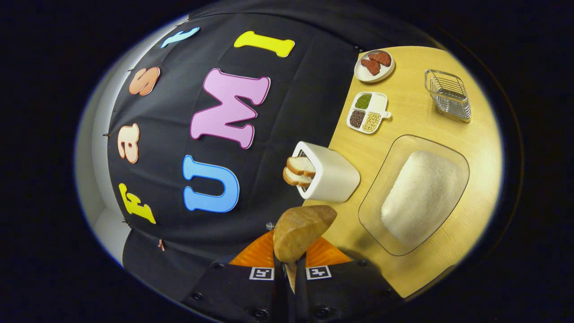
distance from camera to the spoon at pixel (301, 231) (mm)?
Answer:
77 millimeters
i need the depth for the holder at pixel (329, 177)
(in mm)
Answer:
350 millimeters
Depth of point (337, 95) from the viewer (mm)?
Answer:
595 millimeters
